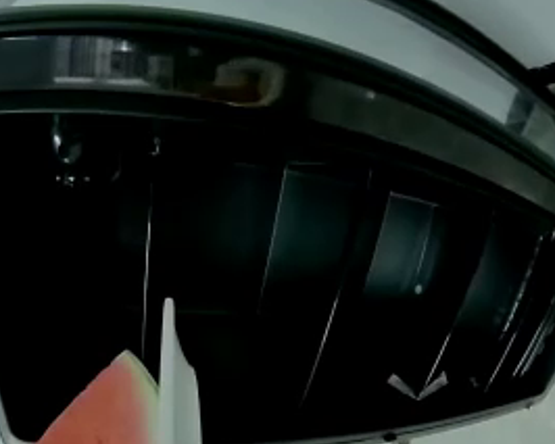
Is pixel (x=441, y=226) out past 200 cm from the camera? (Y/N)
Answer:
N
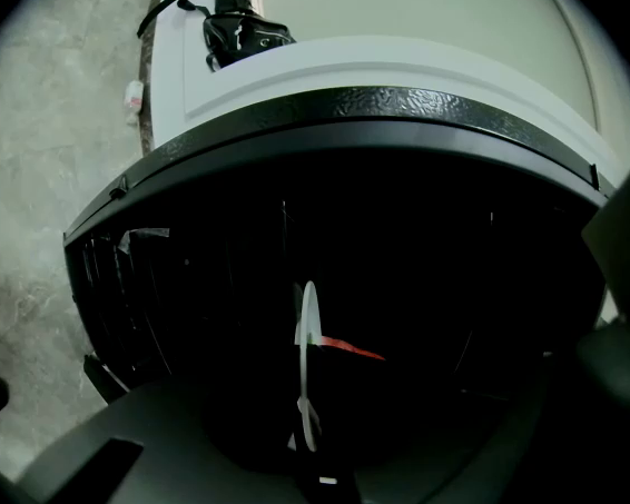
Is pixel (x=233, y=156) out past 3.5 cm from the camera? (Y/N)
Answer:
Y
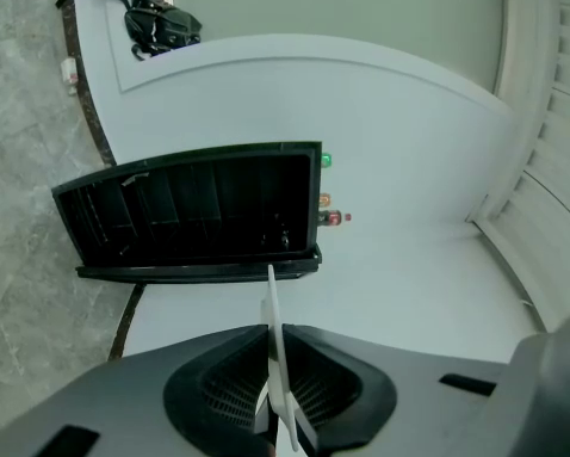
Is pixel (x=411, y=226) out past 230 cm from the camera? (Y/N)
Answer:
N
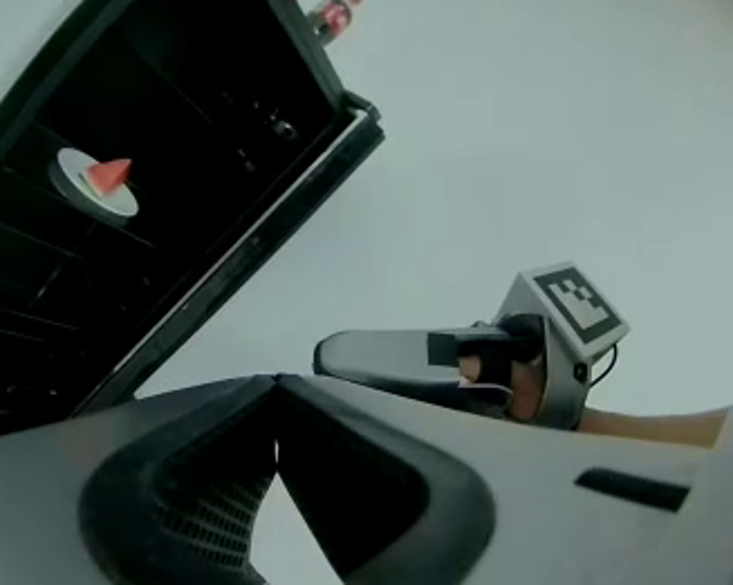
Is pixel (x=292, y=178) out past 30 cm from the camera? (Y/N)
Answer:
Y
